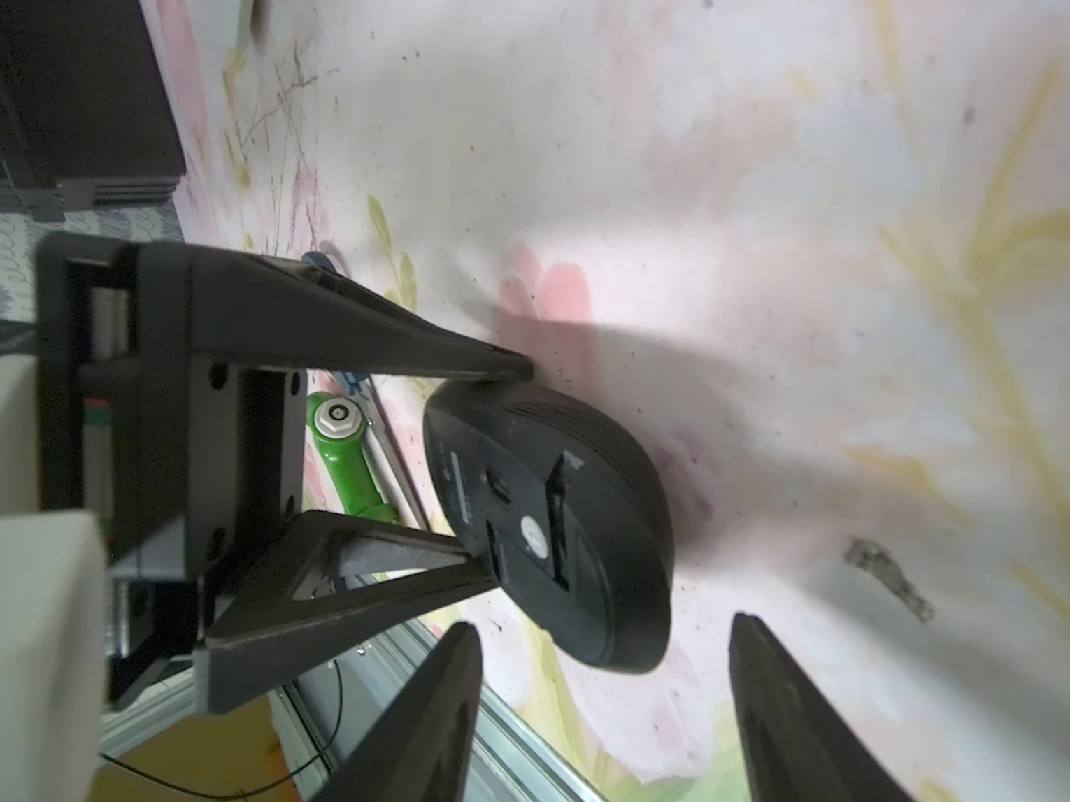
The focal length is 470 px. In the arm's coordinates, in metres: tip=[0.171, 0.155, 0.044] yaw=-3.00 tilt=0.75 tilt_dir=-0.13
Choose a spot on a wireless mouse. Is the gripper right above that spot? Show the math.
Wireless mouse: pixel (605, 506)
Where the gripper would land: (636, 616)
Offset right in the image ≈ -0.008 m
Offset up in the image ≈ 0.023 m
Image right, in the arm's axes = (cos(yaw), sin(yaw)) = (cos(-3.00), sin(-3.00)) = (-0.990, -0.141)
Image up, in the arm's axes = (-sin(yaw), cos(yaw)) = (0.141, -0.990)
Move = offset right × image right + offset up × image up = -0.008 × (-0.990, -0.141) + 0.023 × (0.141, -0.990) = (0.011, -0.022) m
Target = tip + move = (0.171, 0.155) + (0.011, -0.022) = (0.182, 0.133) m
Distance to move = √(0.011² + (-0.022)²) = 0.025 m
Lined up (within 0.02 m)? 0.025 ≥ 0.02, so no
